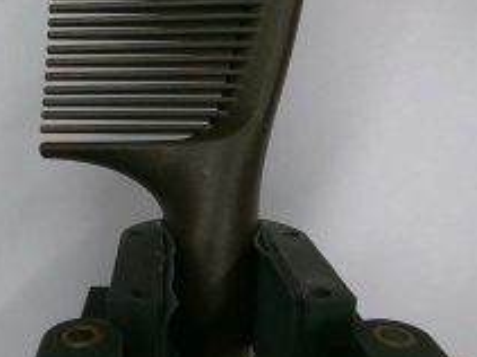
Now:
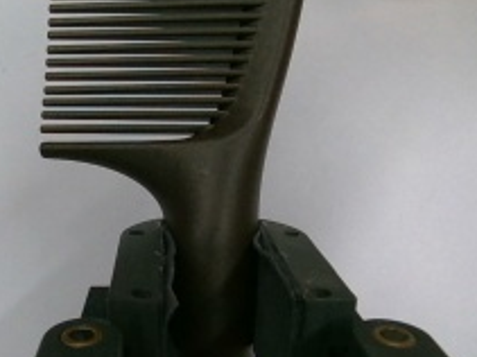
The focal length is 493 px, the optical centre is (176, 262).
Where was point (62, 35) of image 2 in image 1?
on the gripper
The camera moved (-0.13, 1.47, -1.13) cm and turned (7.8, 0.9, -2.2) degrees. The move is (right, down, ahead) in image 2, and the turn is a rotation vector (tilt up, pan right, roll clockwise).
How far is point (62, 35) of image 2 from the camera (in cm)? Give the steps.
Same point in image 1: it moves with the camera, so can't triangulate
Depth ≈ 9.4 cm
